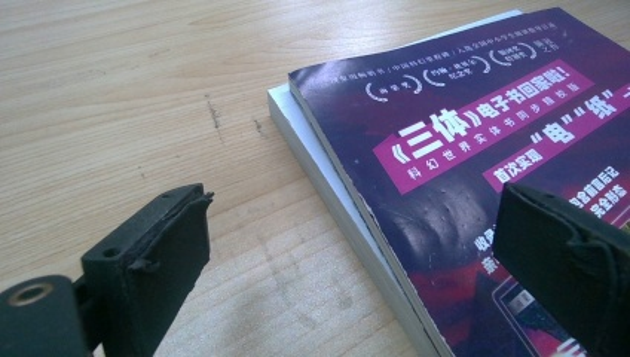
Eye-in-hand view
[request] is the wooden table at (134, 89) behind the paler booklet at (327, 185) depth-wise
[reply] yes
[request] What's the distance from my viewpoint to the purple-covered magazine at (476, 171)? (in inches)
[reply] The purple-covered magazine at (476, 171) is at a depth of 5.2 inches.
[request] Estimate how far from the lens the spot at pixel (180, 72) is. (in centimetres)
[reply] In this image, the depth of the spot at pixel (180, 72) is roughly 20.3 centimetres.
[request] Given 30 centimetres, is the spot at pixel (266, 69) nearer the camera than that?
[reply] yes
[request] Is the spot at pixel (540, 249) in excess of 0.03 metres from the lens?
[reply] yes
